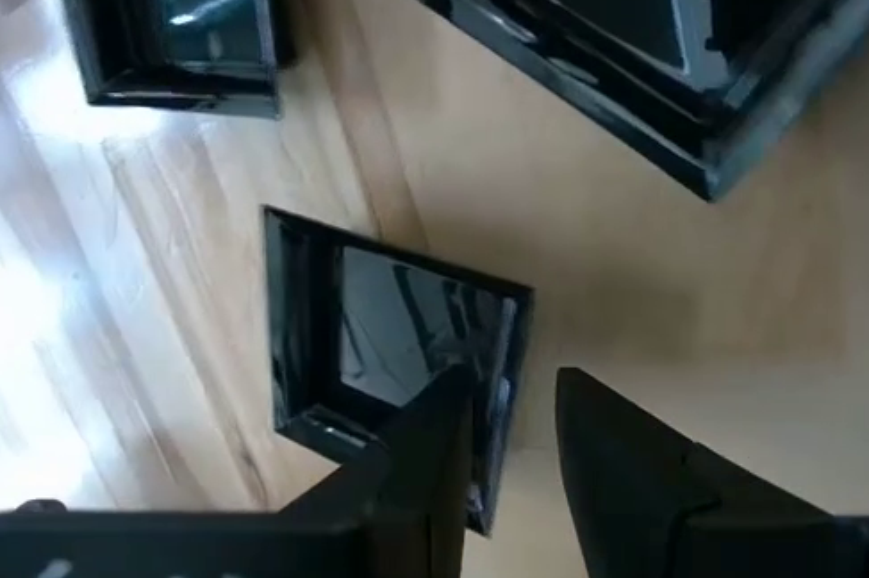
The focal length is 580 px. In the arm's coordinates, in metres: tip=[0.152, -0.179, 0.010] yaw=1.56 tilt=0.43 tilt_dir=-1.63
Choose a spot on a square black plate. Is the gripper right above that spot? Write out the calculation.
Square black plate: at (181, 33)
Going straight down, the gripper lands at: (550, 360)
Offset right in the picture: about -0.086 m
Offset up in the picture: about 0.069 m
Picture right, in the arm's axes = (cos(yaw), sin(yaw)) = (cos(1.56), sin(1.56)) = (0.011, 1.000)
Picture up, in the arm's axes = (-sin(yaw), cos(yaw)) = (-1.000, 0.011)
Move = offset right * picture right + offset up * picture up = -0.086 * (0.011, 1.000) + 0.069 * (-1.000, 0.011) = (-0.070, -0.085) m
Goal = tip + move = (0.152, -0.179) + (-0.070, -0.085) = (0.082, -0.264) m
Length of the move = sqrt((-0.070)^2 + (-0.085)^2) = 0.110 m
Lined up (within 0.02 m)? 0.110 >= 0.02, so no
